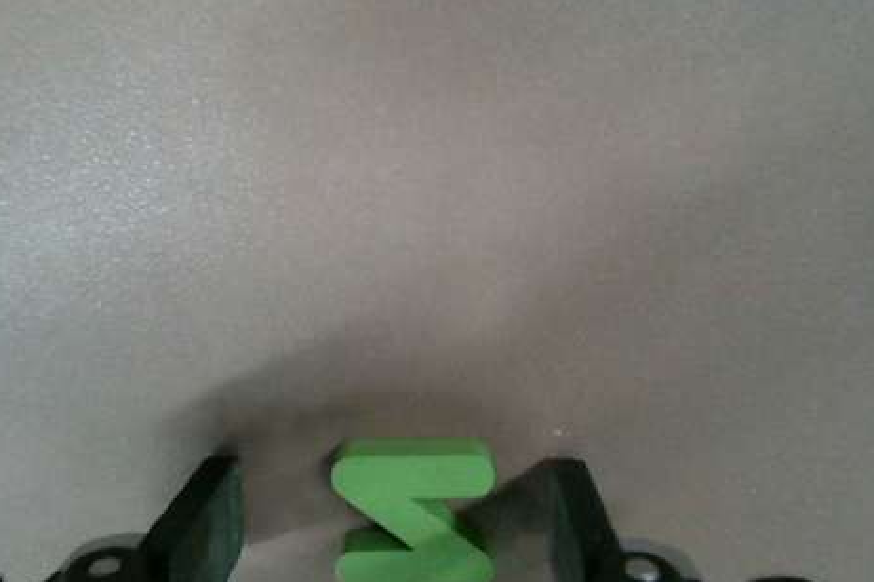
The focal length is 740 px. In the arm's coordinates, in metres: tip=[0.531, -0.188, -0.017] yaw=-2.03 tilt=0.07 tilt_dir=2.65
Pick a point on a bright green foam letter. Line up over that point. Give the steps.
Bright green foam letter: pixel (395, 480)
Going straight down, the gripper lands at: (395, 511)
Gap right in the image ~ 0.001 m
Gap up in the image ~ 0.017 m
Image right, in the arm's axes = (cos(yaw), sin(yaw)) = (cos(-2.03), sin(-2.03)) = (-0.443, -0.896)
Image up, in the arm's axes = (-sin(yaw), cos(yaw)) = (0.896, -0.443)
Move = gap right * image right + gap up * image up = 0.001 * (-0.443, -0.896) + 0.017 * (0.896, -0.443) = (0.015, -0.008) m
Target = tip + move = (0.531, -0.188) + (0.015, -0.008) = (0.546, -0.196) m
Length of the move = sqrt(0.015**2 + (-0.008)**2) = 0.017 m
Lined up already (within 0.02 m)? 0.017 < 0.02, so yes
